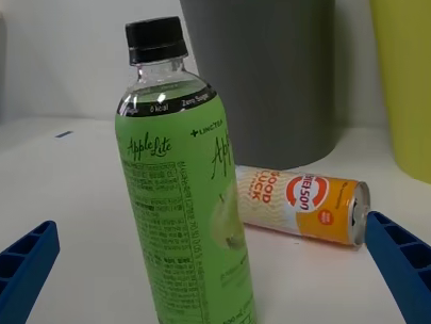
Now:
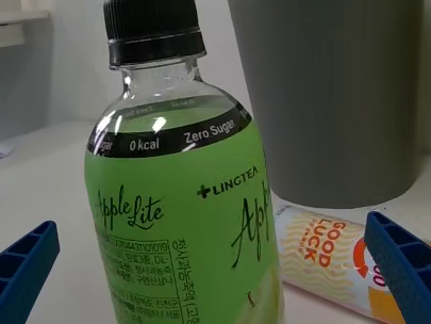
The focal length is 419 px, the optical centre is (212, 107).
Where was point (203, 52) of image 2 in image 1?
[186, 54]
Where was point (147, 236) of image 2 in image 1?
[162, 160]
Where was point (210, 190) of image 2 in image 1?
[197, 132]
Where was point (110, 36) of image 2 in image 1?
[130, 45]
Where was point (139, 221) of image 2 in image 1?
[158, 152]
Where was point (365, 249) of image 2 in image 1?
[294, 187]
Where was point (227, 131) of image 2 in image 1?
[204, 99]
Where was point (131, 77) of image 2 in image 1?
[143, 70]
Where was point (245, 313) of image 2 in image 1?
[219, 206]
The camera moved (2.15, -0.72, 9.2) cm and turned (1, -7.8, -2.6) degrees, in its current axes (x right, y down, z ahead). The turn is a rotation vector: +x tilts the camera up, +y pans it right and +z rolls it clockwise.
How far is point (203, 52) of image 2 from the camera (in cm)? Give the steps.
Same point in image 1: (186, 54)
Lens distortion: small
Without the rotation = (186, 54) rotated by (-1, 7.8, 2.6) degrees = (245, 62)
Shift in x = 245 - 203 = 42 px
Pixels from centre = 245 - 212 = 33 px
Depth = (focal length · move right - pixels from centre · move ahead) / shift = (419 · 2.15 - 33 · 9.2) / 42 = (900.85 - 303.6) / 42 = 597.25 / 42 = 14.2 cm
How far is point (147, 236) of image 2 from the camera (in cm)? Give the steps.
Same point in image 1: (162, 160)
Lens distortion: small
Without the rotation = (162, 160) rotated by (-1, 7.8, 2.6) degrees = (217, 166)
Shift in x = 217 - 147 = 70 px
Pixels from centre = 217 - 212 = 5 px
Depth = (focal length · move right - pixels from centre · move ahead) / shift = (419 · 2.15 - 5 · 9.2) / 70 = (900.85 - 46) / 70 = 854.85 / 70 = 12.2 cm
